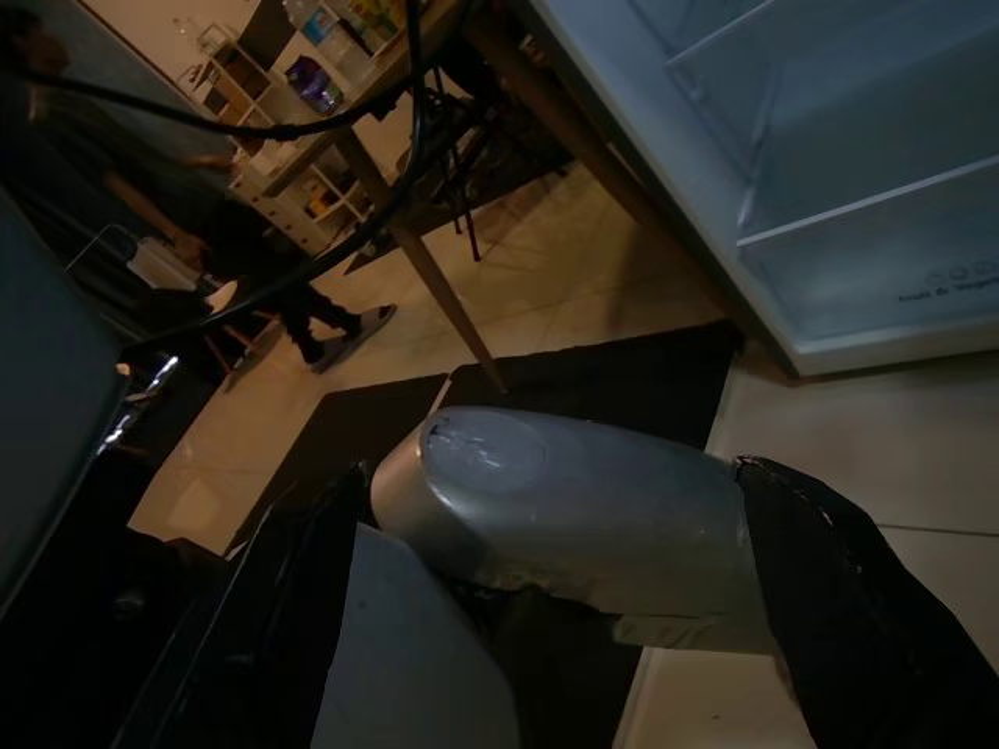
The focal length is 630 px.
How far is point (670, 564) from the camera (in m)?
0.28
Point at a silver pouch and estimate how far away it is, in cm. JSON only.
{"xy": [572, 515], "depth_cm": 26.3}
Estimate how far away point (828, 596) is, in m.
0.08
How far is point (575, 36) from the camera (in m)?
0.67
